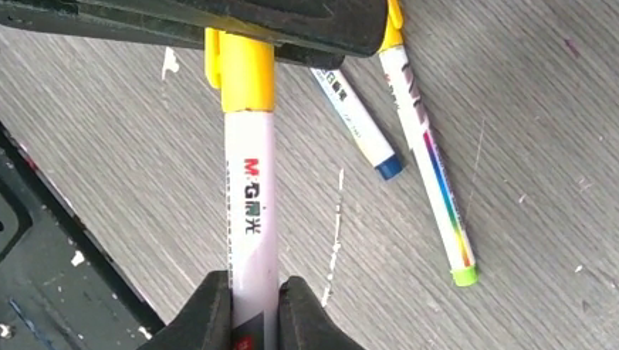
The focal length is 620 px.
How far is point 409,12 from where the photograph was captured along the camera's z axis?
250 mm

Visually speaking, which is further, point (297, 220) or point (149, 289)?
point (149, 289)

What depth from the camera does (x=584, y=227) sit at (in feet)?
0.790

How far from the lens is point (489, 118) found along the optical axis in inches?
9.69

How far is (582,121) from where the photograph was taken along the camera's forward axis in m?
0.236

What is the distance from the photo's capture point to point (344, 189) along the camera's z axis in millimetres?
270

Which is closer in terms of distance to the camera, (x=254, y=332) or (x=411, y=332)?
(x=254, y=332)

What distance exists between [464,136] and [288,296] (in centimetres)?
14.9

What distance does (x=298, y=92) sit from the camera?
0.886 feet

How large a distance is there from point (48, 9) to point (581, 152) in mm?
194

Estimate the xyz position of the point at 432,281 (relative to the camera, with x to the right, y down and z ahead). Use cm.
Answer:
(5.2, 4.6, 26.3)

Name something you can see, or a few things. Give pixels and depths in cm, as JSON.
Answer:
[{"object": "white pen", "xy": [250, 192], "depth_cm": 12.0}]

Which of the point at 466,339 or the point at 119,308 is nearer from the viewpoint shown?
the point at 466,339

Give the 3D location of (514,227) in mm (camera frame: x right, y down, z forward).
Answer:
(81, 21, 249)

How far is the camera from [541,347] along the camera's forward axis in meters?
0.252

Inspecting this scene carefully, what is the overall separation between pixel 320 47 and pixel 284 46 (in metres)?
0.012

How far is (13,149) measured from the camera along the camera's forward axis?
13.15 inches

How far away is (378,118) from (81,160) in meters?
0.158
